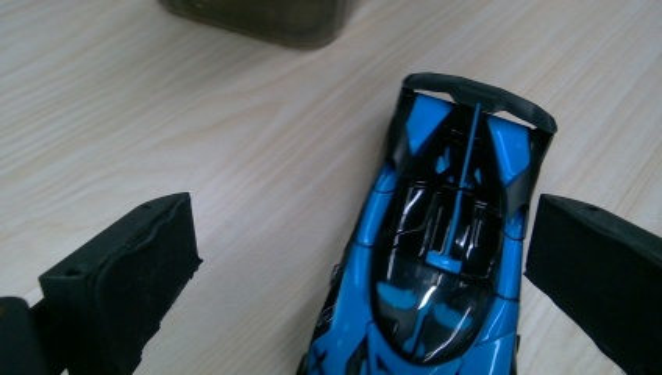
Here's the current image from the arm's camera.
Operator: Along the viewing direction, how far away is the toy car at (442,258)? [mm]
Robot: 121 millimetres
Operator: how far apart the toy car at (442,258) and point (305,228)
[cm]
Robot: 6.1 centimetres
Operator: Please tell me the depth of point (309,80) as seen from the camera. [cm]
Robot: 19.2 centimetres
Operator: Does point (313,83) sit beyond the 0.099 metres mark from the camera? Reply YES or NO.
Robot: YES
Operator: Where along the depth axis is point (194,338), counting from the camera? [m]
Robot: 0.130 metres
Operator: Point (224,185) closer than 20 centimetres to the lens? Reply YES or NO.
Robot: YES
